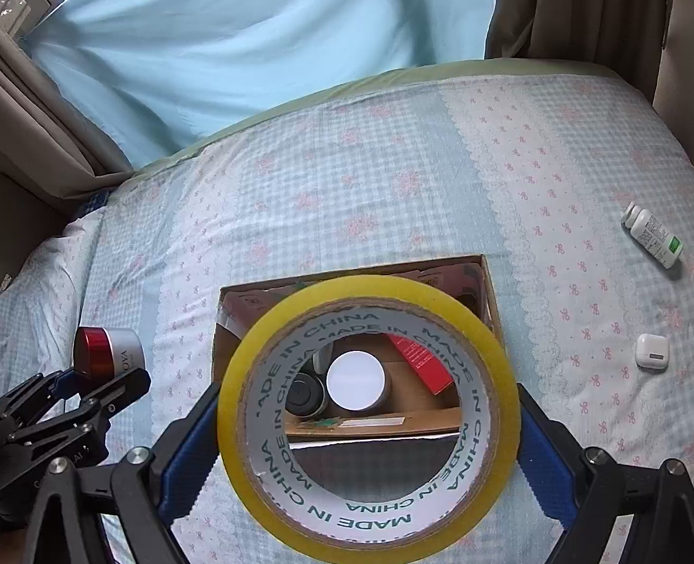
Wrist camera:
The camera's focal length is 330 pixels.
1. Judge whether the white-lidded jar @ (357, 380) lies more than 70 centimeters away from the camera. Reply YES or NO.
NO
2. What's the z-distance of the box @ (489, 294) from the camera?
Roughly 29.2 centimeters
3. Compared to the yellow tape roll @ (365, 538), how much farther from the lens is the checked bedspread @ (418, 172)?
Roughly 41.2 centimeters
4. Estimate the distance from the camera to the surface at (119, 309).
Roughly 60.5 centimeters
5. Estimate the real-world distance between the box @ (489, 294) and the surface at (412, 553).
Roughly 25.8 centimeters
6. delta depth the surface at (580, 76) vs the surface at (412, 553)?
Roughly 39.1 centimeters
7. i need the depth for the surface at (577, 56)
Roughly 51.7 centimeters
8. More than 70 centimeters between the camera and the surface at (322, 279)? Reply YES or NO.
NO
